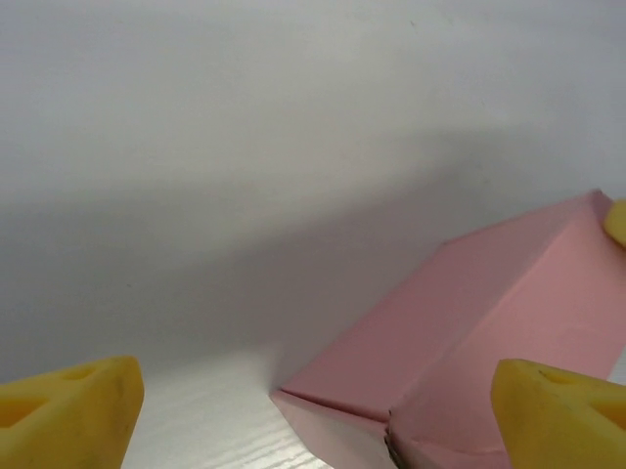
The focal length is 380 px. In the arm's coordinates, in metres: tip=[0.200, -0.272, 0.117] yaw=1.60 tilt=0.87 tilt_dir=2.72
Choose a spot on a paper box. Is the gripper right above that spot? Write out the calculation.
Paper box: at (529, 287)
Spot straight below the gripper: (220, 364)
Gap right in the image ≈ 0.095 m
Gap up in the image ≈ 0.029 m
Image right, in the arm's axes = (cos(yaw), sin(yaw)) = (cos(1.60), sin(1.60)) = (-0.029, 1.000)
Image up, in the arm's axes = (-sin(yaw), cos(yaw)) = (-1.000, -0.029)
Move = gap right · image right + gap up · image up = 0.095 · (-0.029, 1.000) + 0.029 · (-1.000, -0.029) = (-0.032, 0.094) m
Goal = tip + move = (0.200, -0.272) + (-0.032, 0.094) = (0.168, -0.178) m
Distance to move = √((-0.032)² + 0.094²) = 0.099 m
Lined up (within 0.02 m)? 0.099 ≥ 0.02, so no
